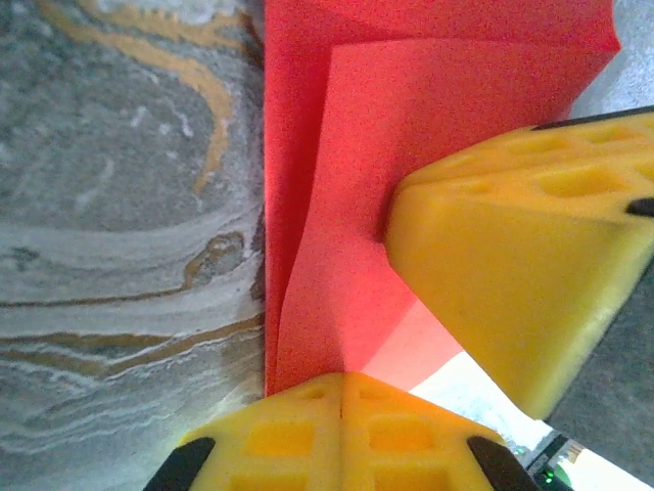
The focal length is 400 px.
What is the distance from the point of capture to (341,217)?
0.069m

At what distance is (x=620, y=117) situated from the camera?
8.0 centimetres

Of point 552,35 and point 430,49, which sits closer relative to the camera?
point 430,49

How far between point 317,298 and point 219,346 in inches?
0.76

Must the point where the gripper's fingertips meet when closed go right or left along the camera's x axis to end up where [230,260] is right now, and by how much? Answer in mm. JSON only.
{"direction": "left", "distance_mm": 16}

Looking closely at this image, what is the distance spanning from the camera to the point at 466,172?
0.233 ft

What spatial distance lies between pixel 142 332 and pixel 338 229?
34 mm

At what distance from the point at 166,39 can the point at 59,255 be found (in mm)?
26

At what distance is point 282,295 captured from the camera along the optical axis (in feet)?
0.223

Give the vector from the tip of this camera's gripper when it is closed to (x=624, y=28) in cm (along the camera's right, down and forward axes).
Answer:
(8.0, -9.5, 1.7)

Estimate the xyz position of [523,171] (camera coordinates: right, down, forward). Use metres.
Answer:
(0.032, -0.012, 0.066)

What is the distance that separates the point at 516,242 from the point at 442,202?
0.043ft

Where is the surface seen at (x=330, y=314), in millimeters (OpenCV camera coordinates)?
(0, 13, 79)

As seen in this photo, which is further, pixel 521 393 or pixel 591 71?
pixel 591 71

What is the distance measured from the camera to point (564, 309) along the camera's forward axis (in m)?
0.053

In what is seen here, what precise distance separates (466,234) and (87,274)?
0.170ft

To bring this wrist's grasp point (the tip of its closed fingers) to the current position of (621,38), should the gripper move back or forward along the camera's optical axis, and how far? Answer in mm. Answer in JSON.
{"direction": "forward", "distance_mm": 18}

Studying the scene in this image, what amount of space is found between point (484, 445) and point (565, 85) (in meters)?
0.083

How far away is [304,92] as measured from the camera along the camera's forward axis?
2.08 inches

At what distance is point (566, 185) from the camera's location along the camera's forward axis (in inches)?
2.48

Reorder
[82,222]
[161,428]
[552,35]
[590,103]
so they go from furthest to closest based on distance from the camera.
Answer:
[590,103]
[552,35]
[161,428]
[82,222]

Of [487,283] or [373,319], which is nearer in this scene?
[487,283]

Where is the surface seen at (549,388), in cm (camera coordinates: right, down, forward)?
(3.2, 2.1, 5.8)

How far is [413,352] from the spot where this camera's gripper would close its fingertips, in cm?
2.8

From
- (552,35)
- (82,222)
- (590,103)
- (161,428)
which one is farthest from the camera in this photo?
(590,103)

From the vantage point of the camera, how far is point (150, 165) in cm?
4.6

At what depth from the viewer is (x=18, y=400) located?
0.048 meters
